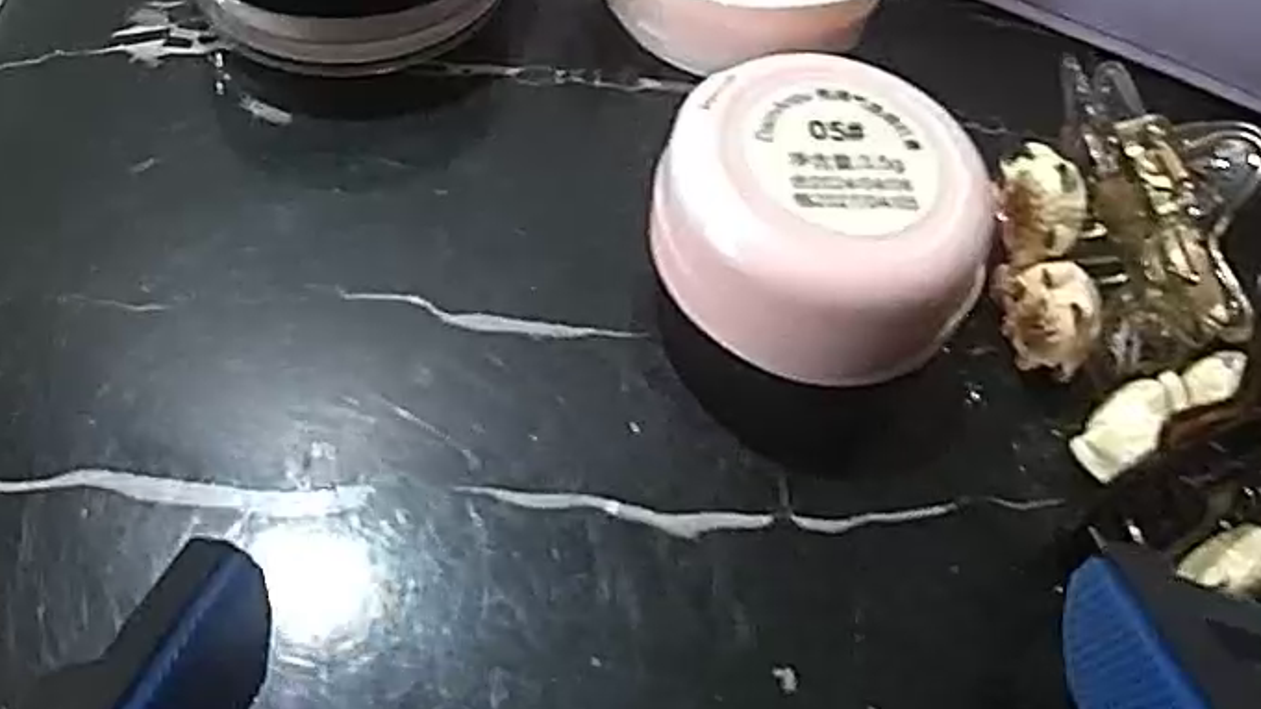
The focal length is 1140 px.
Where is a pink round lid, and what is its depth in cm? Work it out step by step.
Position in the image: (824, 208)
Opposite edges: (660, 160), (982, 280)
Apparent size = sqrt((982 - 660)^2 + (280 - 160)^2) = 344 px
True size ≈ 4.9 cm
Depth = focal length * true size / apparent size = 1140 * 4.9 / 344 = 16.2 cm
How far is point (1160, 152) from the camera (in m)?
0.186
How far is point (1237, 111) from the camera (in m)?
0.241
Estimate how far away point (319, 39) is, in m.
0.192
